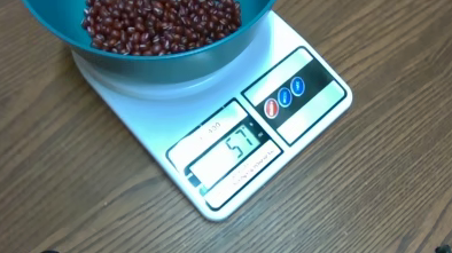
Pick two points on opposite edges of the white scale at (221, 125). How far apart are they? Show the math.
Physical span ≈ 14.9 cm
Edges: (142, 143), (283, 22)
Span in pixels = sqrt((283 - 142)^2 + (143 - 22)^2) = 186 px
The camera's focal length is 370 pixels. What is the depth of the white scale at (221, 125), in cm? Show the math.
Depth = focal length * physical span / span in pixels = 370 * 14.9 / 186 = 29.6 cm
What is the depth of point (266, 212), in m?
0.274
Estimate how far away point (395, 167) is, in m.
0.293
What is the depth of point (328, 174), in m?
0.288
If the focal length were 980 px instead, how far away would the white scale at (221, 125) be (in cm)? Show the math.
Depth = focal length * physical span / span in pixels = 980 * 14.9 / 186 = 78.5 cm
